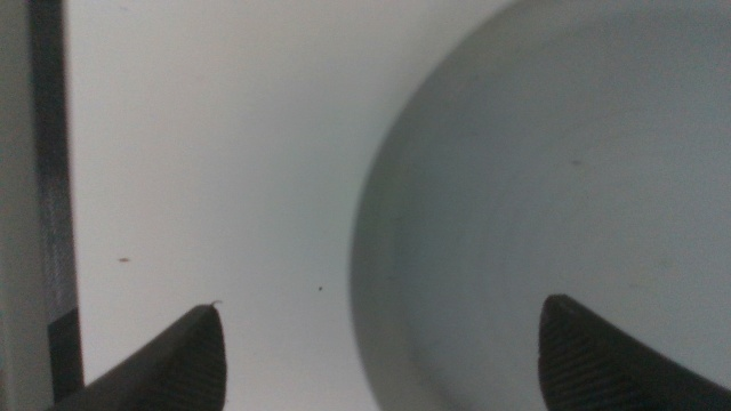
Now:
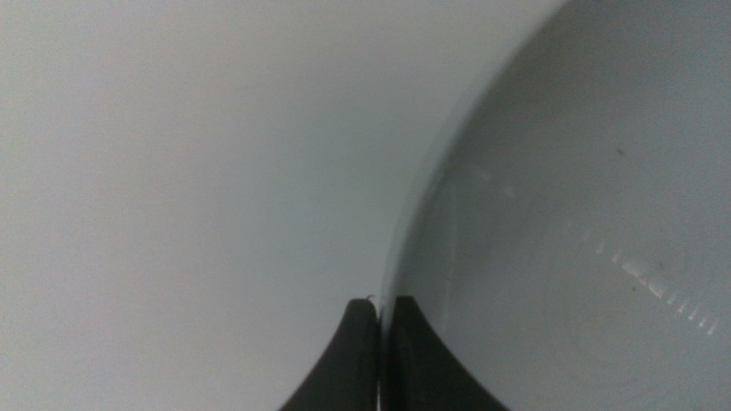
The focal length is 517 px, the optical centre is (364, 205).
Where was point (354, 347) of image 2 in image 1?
on the gripper
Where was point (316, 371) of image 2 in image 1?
on the gripper
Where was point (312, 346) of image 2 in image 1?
out of view
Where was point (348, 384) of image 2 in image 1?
on the gripper
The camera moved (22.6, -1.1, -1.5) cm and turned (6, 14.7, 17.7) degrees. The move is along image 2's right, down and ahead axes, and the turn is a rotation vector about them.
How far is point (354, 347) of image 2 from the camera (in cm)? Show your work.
Match in image 1: it moves with the camera, so can't triangulate
Estimated depth ~ 9.2 cm
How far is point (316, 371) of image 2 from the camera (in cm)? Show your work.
Match in image 1: it moves with the camera, so can't triangulate
Estimated depth ~ 8.6 cm
